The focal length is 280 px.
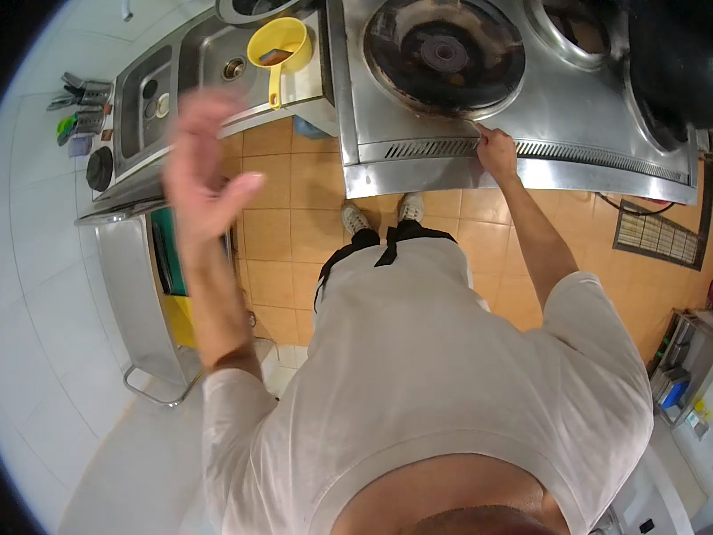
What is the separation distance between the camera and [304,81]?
1.945ft

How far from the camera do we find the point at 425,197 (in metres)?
1.322

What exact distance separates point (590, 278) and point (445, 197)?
3.802 ft

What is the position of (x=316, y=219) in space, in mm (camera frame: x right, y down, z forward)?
(-214, -256, 1441)

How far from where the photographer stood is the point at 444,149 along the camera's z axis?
1.907ft

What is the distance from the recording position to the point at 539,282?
38.1 centimetres

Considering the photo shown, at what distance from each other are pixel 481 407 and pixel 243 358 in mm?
323

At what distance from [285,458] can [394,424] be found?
0.095 metres

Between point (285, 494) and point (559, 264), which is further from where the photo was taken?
point (559, 264)

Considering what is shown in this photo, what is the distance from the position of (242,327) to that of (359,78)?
0.590 m

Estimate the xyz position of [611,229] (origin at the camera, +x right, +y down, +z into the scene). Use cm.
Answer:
(161.5, -27.3, 117.8)

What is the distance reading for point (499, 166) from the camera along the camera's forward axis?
44.5 cm

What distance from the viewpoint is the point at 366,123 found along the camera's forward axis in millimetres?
582

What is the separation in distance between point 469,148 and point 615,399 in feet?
1.993

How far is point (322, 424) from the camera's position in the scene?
191 mm

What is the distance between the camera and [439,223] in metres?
1.345

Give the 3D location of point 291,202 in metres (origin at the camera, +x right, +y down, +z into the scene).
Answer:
(-0.358, -0.352, 1.447)

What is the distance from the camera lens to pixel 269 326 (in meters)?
1.725

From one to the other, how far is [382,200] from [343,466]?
1343mm
